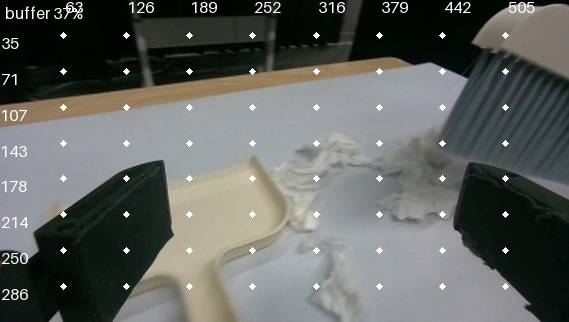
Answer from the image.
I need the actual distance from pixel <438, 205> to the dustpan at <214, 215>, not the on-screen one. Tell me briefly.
Just about 21.7 cm.
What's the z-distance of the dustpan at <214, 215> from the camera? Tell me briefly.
About 24.9 cm from the camera.
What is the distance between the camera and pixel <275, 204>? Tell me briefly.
I'd say 26.0 cm.
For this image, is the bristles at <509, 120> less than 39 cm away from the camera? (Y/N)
Y
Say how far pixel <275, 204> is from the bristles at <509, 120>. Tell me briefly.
I'd say 18.1 cm.
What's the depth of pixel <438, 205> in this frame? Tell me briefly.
Somewhere near 28.8 cm.
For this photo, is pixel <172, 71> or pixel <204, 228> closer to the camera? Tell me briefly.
Pixel <204, 228> sits closer.
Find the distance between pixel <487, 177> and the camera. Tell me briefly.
7.6 cm from the camera.
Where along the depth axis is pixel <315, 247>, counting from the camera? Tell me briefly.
That's 23.7 cm.
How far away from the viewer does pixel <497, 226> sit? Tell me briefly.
7.3 cm from the camera.
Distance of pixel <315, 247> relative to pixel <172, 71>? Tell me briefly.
Looks like 199.6 cm.
